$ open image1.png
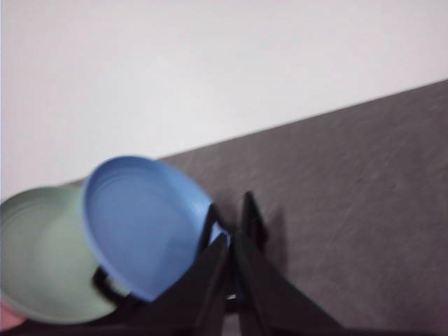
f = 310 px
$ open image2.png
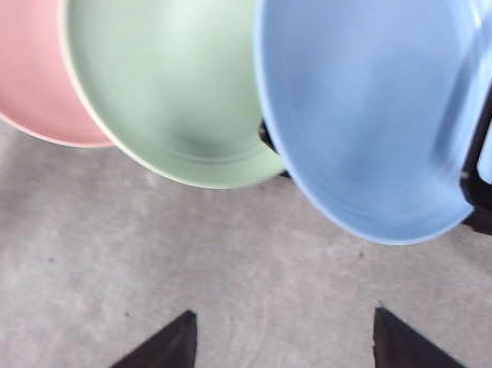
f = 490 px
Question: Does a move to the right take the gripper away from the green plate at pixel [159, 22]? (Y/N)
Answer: Y.

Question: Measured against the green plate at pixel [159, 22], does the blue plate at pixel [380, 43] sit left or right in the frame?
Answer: Right.

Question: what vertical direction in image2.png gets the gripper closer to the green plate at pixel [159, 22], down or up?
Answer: Up.

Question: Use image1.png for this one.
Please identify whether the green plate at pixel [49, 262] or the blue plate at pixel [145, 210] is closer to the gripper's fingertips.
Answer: The blue plate.

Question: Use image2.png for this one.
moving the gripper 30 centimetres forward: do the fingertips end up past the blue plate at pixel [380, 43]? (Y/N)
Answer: Y.

